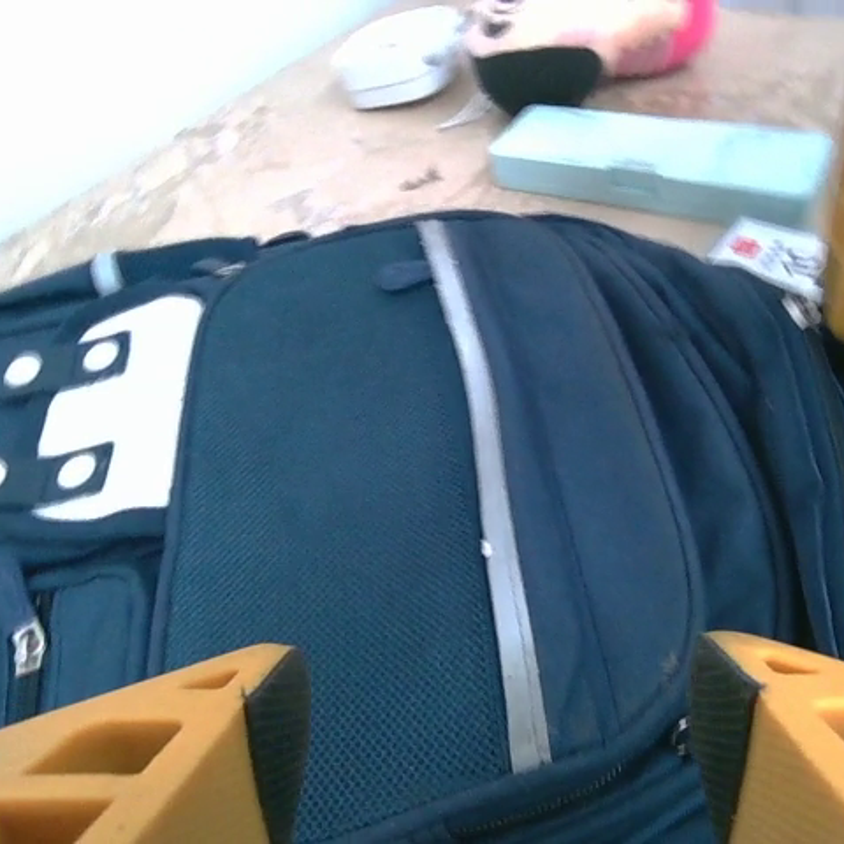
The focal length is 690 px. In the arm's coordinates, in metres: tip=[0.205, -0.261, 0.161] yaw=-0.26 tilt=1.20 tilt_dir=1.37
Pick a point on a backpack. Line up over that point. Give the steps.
Backpack: pixel (477, 458)
Where the gripper would land: (561, 823)
Offset right in the picture ~ -0.018 m
Offset up in the picture ~ 0.096 m
Picture right, in the arm's axes = (cos(yaw), sin(yaw)) = (cos(-0.26), sin(-0.26)) = (0.966, -0.257)
Picture up, in the arm's axes = (-sin(yaw), cos(yaw)) = (0.257, 0.966)
Move = offset right * picture right + offset up * picture up = -0.018 * (0.966, -0.257) + 0.096 * (0.257, 0.966) = (0.007, 0.097) m
New position = tip + move = (0.205, -0.261) + (0.007, 0.097) = (0.212, -0.164) m
Distance to move = sqrt(0.007**2 + 0.097**2) = 0.097 m
Lined up to begin with (within 0.02 m)? 0.097 >= 0.02, so no
